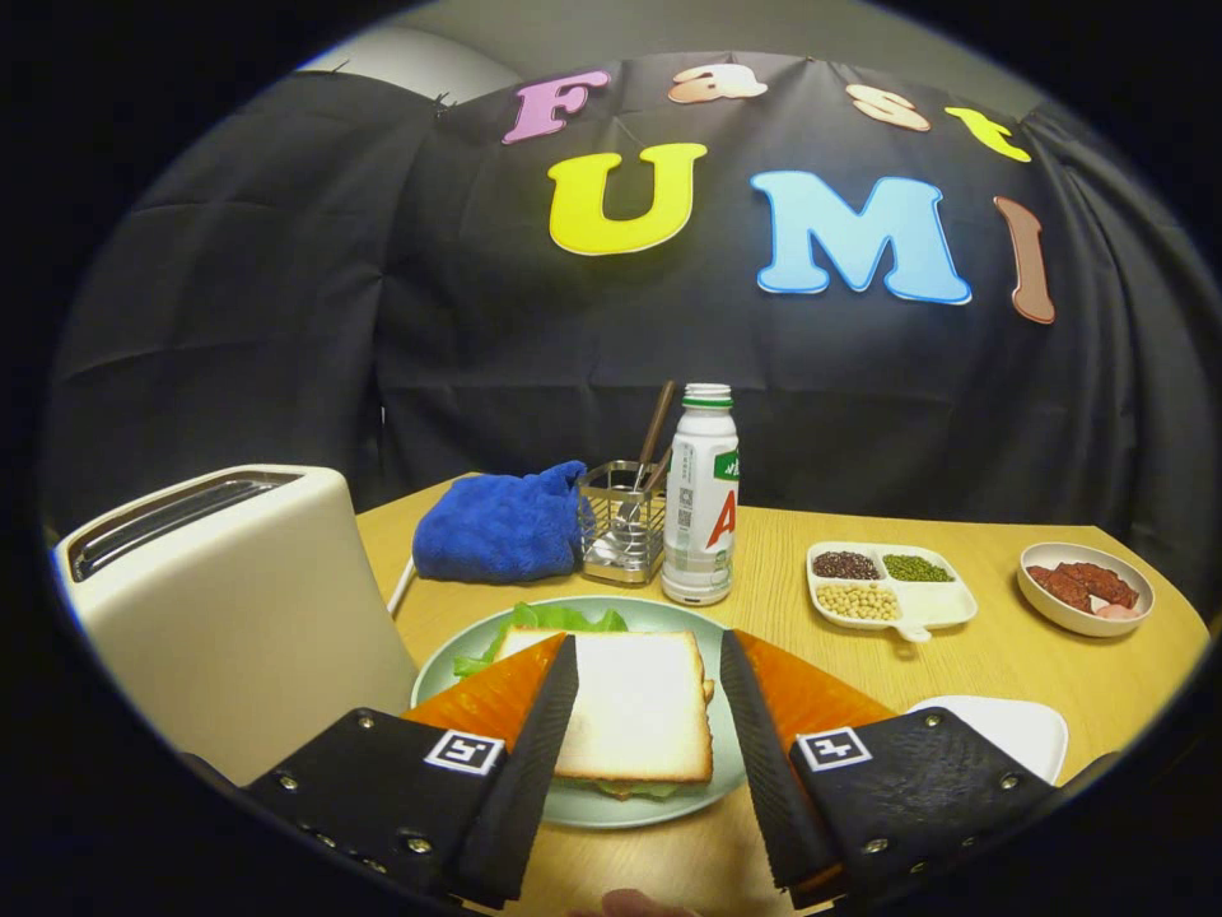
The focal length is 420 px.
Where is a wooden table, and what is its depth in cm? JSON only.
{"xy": [975, 662], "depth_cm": 20.0}
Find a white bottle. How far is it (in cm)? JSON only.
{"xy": [702, 503], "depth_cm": 29.9}
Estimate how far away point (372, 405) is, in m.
0.778
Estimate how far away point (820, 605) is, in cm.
28.5
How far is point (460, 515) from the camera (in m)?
0.360
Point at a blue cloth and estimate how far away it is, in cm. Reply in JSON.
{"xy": [502, 522], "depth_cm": 35.5}
